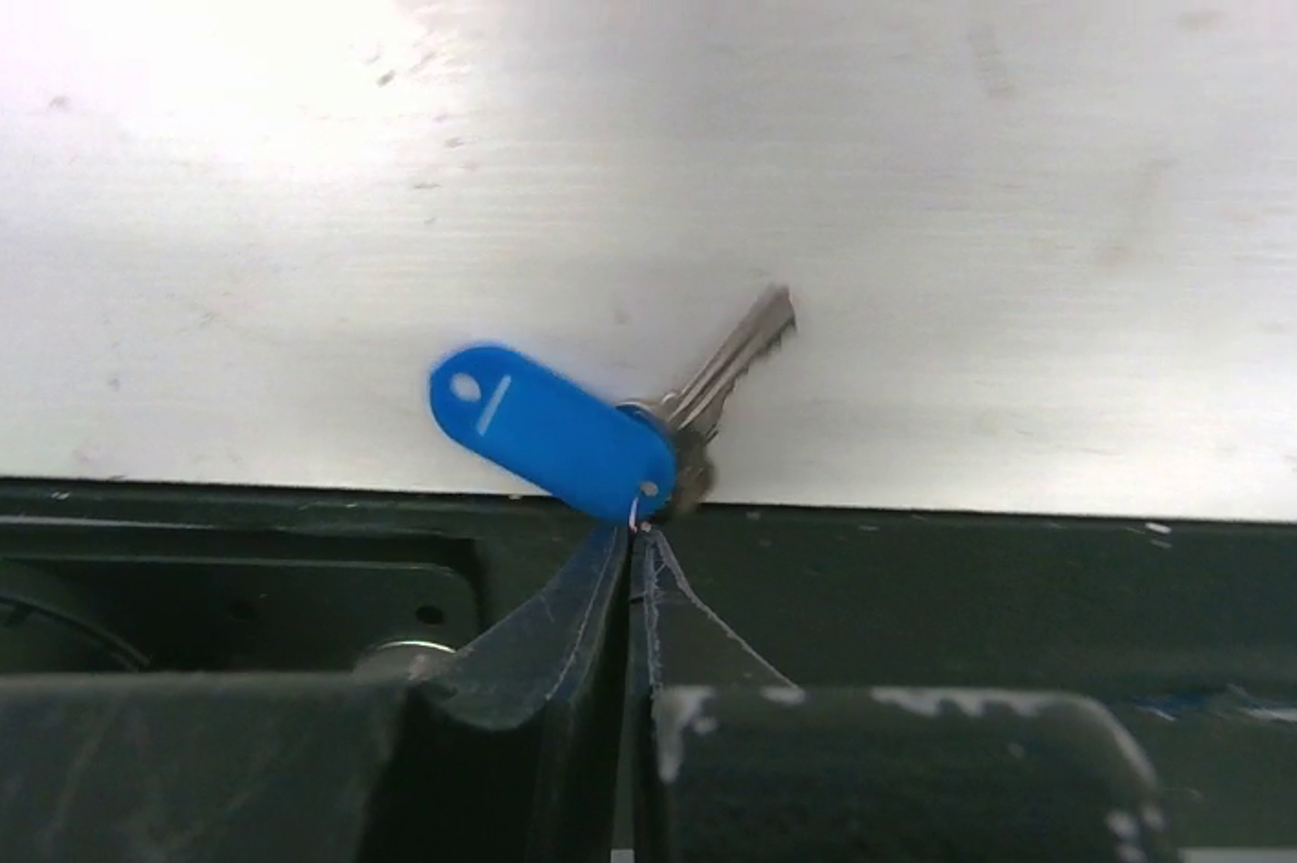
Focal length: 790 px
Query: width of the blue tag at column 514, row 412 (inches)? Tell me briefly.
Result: The estimated width of the blue tag at column 514, row 412 is 0.8 in.
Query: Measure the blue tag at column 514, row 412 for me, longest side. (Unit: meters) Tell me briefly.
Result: The physical length of the blue tag at column 514, row 412 comes to roughly 0.048 m.
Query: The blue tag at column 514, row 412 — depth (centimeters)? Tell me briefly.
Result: The blue tag at column 514, row 412 lies at roughly 14.3 cm from the camera.
